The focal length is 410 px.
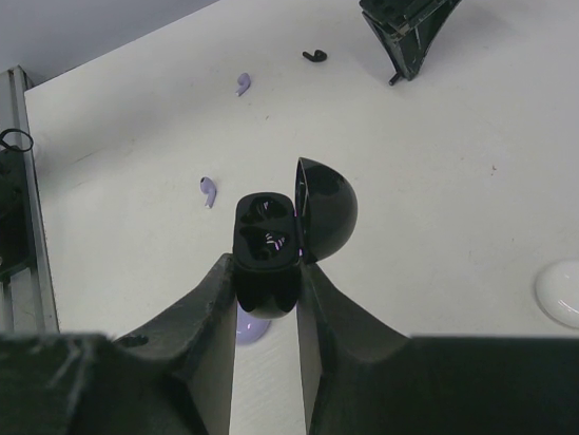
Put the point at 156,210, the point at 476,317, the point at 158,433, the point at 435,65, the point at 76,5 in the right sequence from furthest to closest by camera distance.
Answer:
the point at 76,5 → the point at 435,65 → the point at 156,210 → the point at 476,317 → the point at 158,433

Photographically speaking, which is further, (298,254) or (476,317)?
(476,317)

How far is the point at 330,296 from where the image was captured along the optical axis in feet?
0.342

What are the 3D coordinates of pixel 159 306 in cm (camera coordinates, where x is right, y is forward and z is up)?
(-11.3, 35.2, -7.7)

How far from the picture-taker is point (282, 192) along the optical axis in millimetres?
399

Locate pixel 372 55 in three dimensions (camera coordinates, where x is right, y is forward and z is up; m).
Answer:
(0.099, 0.489, 0.193)

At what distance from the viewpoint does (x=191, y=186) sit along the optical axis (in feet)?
1.391

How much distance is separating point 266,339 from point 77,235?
0.767ft

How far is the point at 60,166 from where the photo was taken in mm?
479

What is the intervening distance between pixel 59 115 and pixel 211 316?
21.91 inches

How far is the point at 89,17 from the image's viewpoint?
0.638 meters

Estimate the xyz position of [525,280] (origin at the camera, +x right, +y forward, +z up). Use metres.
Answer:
(0.177, 0.314, -0.047)

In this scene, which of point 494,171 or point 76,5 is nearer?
point 494,171

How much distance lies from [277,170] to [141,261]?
0.159 metres

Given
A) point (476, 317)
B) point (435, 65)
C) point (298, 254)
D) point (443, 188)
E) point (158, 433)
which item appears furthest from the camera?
point (435, 65)

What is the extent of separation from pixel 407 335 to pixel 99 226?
0.313 m

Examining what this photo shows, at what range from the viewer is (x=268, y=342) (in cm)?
31.9

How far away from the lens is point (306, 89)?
476 millimetres

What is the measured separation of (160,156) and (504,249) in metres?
0.352

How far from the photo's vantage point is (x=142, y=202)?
0.423m

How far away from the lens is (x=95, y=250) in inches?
15.70

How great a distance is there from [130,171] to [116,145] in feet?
0.178

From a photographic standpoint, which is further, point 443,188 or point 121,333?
point 443,188
